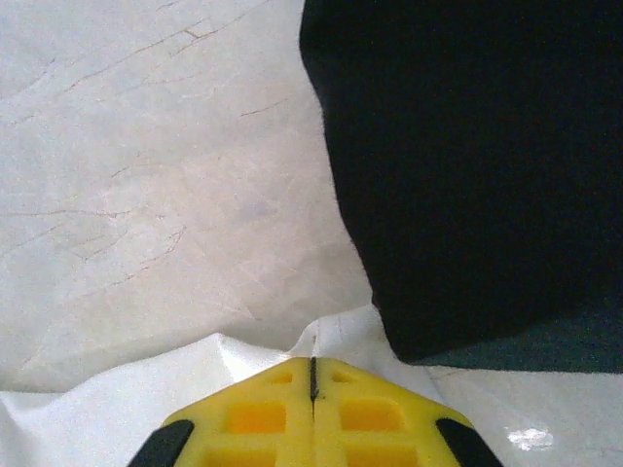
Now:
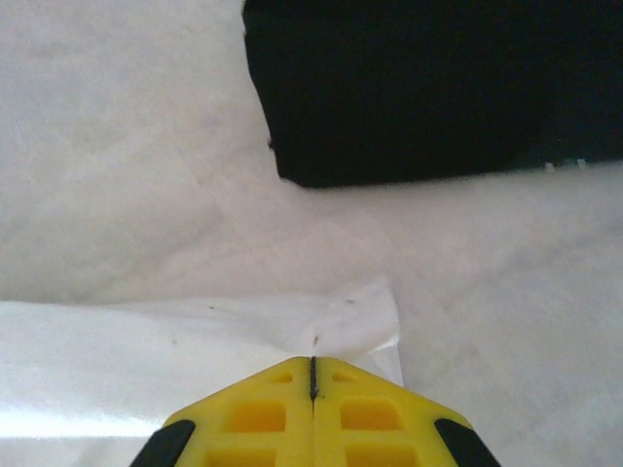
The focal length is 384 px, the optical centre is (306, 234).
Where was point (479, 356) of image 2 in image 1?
out of view
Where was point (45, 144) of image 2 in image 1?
[17, 246]
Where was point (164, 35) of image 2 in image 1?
[147, 48]
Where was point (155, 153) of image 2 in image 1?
[177, 263]
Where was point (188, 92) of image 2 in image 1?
[209, 159]
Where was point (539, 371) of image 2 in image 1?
out of view
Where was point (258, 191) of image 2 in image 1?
[349, 329]
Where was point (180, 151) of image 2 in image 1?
[215, 261]
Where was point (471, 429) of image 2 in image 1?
on the gripper
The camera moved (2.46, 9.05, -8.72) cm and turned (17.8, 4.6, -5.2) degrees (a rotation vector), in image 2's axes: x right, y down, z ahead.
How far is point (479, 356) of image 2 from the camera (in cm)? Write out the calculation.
Same point in image 1: out of view, so can't triangulate
Depth: about 16.8 cm
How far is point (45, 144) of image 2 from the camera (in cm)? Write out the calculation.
Same point in image 1: (17, 246)
Lens distortion: small
Without the rotation = (17, 246) rotated by (-17.8, -4.6, 5.2) degrees = (-57, 344)
Parallax in y = 344 - 144 = 200 px
Pixels from centre = 344 - 234 = 110 px
Depth = (focal length * move down - pixels from centre * move ahead) / parallax = (384 * 9.05 - 110 * (-8.72)) / 200 = (3475.2 - (-959.2)) / 200 = 4434.4 / 200 = 22.2 cm
